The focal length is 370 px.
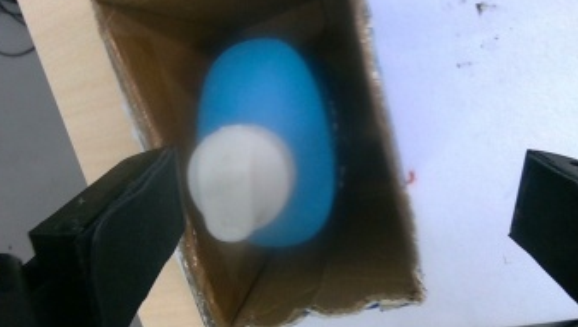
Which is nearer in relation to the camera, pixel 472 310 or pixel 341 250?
pixel 341 250

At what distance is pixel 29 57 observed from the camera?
1121 mm

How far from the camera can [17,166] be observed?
1.216 meters

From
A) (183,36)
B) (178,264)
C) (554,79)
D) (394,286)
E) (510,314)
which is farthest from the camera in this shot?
(178,264)

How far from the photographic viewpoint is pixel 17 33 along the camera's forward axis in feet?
3.649

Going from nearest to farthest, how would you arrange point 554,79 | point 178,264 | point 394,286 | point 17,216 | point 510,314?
point 394,286 → point 554,79 → point 510,314 → point 178,264 → point 17,216

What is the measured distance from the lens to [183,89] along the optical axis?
0.189 metres

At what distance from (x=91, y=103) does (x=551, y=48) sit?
39.5 cm

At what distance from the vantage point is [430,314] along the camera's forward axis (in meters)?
0.316

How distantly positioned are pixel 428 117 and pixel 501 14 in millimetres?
89

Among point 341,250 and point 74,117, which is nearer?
point 341,250

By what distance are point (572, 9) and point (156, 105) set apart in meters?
0.279

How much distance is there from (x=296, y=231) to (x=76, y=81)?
32.1 cm

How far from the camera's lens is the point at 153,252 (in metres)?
0.082

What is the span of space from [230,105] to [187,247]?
67 mm

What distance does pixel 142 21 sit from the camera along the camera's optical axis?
0.545ft

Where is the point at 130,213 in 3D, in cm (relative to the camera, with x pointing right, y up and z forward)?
(-3.0, -0.9, 7.3)

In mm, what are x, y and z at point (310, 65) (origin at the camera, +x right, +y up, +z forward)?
(9, 40, 150)

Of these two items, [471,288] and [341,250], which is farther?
[471,288]

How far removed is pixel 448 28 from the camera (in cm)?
26.4

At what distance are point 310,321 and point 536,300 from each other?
0.628 feet

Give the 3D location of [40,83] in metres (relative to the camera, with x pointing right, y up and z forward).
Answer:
(-0.735, 0.239, 1.131)

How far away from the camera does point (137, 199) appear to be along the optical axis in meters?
0.075
